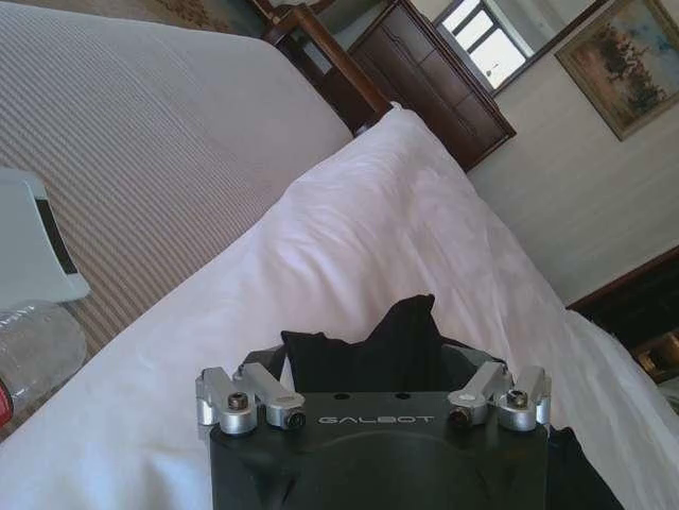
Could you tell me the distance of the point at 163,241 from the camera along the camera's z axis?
0.48 m

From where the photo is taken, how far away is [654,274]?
3162 millimetres

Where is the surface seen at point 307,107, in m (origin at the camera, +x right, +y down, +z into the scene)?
(-0.098, -0.440, 1.204)

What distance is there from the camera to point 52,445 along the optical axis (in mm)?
186

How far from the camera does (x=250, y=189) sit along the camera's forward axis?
2.290 feet

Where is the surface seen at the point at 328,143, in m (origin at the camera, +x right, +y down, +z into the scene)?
(-0.035, -0.320, 1.149)

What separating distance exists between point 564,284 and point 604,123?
1290 millimetres

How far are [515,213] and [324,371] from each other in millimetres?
3430

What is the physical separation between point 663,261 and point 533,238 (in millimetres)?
923

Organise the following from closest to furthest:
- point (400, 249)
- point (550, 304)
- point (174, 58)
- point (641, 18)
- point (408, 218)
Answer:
point (400, 249), point (408, 218), point (174, 58), point (550, 304), point (641, 18)

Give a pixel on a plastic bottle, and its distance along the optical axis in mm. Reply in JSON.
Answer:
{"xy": [33, 355], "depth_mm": 267}

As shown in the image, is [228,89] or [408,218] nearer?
[408,218]

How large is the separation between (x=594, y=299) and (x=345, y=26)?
9.359 ft

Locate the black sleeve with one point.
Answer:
[394,329]

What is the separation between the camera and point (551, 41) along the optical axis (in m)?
2.82

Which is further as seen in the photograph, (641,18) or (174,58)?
(641,18)

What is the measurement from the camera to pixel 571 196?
10.551 ft

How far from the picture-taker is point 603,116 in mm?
2952

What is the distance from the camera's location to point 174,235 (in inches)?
19.83
